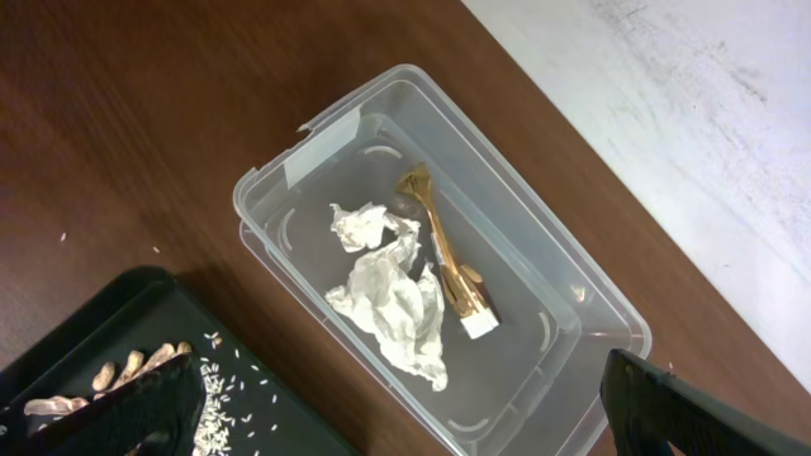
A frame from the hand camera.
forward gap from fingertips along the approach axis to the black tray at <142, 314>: 197 mm.
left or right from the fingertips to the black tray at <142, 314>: Left.
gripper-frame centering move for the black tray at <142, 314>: Left 216 mm and down 137 mm.
